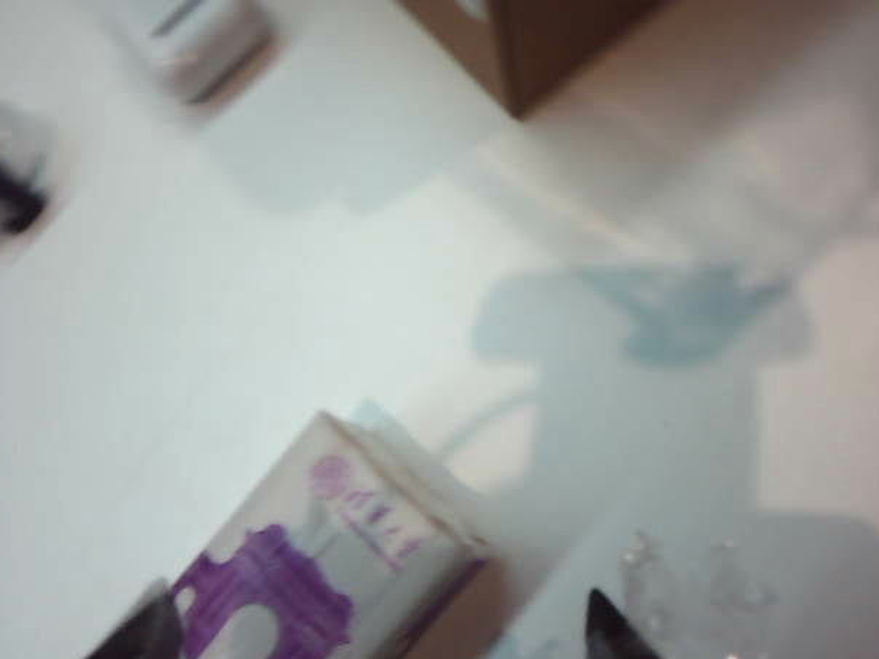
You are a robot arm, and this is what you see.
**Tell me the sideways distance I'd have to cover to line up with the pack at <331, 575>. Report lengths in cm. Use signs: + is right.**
-1.5

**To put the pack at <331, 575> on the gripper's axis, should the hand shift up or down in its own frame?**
down

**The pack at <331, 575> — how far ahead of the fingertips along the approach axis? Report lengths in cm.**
3.8

